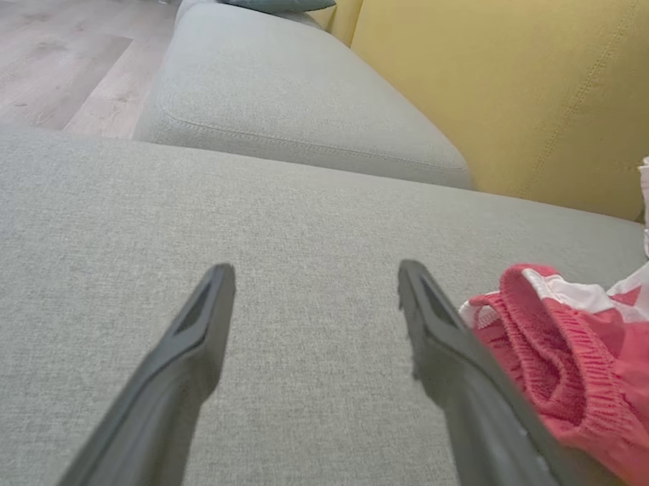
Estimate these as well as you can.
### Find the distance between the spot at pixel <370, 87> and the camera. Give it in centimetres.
88.5 cm

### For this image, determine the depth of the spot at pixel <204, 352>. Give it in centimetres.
8.0 cm

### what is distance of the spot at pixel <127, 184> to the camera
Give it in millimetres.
324 mm

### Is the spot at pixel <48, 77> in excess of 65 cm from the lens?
yep

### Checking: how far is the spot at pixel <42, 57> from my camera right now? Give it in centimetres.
154.4 cm

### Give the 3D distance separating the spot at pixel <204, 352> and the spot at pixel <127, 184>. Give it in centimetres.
28.6 cm

